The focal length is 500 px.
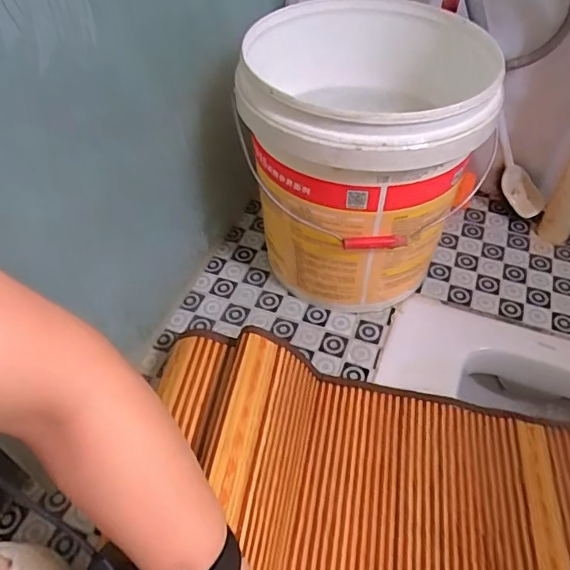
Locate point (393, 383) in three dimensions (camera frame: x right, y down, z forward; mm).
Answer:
(141, 128, 651)

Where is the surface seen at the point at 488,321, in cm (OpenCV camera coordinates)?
(29.1, 5.3, 71.3)

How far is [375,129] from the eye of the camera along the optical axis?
47.5cm

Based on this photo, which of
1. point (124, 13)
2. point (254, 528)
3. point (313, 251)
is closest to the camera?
point (124, 13)

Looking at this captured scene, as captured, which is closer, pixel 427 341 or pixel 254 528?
pixel 254 528

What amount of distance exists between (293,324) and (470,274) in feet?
0.946

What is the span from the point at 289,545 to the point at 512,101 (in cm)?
66.8

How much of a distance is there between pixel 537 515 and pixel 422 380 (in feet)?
0.631

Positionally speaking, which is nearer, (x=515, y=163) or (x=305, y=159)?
(x=305, y=159)

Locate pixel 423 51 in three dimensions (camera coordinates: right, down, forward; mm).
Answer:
(184, -310, 660)

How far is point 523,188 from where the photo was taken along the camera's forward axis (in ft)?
2.585

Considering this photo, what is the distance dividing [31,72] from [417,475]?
546 mm

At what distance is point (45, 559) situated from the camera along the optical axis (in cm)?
49.9

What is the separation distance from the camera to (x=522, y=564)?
0.520 metres

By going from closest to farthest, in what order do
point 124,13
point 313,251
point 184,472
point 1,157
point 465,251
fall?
point 184,472 < point 1,157 < point 124,13 < point 313,251 < point 465,251

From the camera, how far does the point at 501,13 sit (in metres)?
0.667

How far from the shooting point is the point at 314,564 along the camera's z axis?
50.9 centimetres

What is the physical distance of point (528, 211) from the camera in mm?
796

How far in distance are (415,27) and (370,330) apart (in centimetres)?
40.4

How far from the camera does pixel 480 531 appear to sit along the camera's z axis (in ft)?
1.784

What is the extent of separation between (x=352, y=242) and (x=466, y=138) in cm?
17.0

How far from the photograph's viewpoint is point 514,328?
2.301 feet

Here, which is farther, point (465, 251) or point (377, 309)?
point (465, 251)
